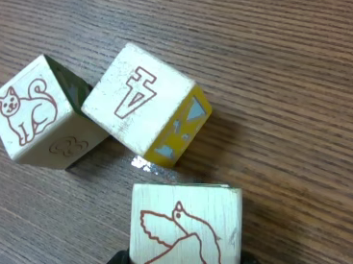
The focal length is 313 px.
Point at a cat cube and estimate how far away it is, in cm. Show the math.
Location: (36, 112)
Endpoints: (13, 76), (78, 157)
Size in pixels = sqrt((78 - 13)**2 + (157 - 76)**2) = 104 px
Physical size ~ 4.0 cm
Distance from the camera = focal length * physical size / size in pixels = 313 * 4.0 / 104 = 12.0 cm
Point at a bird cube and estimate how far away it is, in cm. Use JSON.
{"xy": [186, 241], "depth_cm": 8.1}
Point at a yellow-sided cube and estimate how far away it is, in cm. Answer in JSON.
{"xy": [152, 107], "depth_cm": 9.9}
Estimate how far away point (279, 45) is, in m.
0.123
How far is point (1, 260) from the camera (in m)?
0.142
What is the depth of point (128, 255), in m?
0.086
